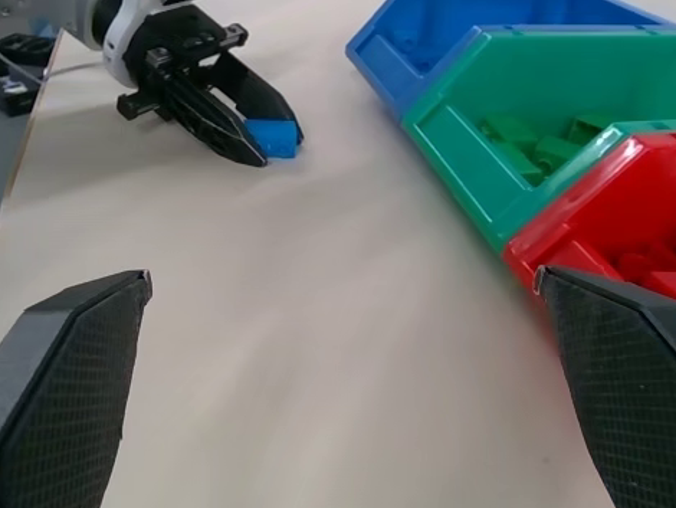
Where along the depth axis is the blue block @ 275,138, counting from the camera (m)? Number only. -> 0.328
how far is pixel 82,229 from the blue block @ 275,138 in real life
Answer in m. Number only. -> 0.120
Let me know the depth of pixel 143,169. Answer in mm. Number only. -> 306
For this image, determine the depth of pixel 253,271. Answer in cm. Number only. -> 25.0
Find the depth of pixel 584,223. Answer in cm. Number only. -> 21.5
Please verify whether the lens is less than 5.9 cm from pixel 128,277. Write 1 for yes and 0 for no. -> 0
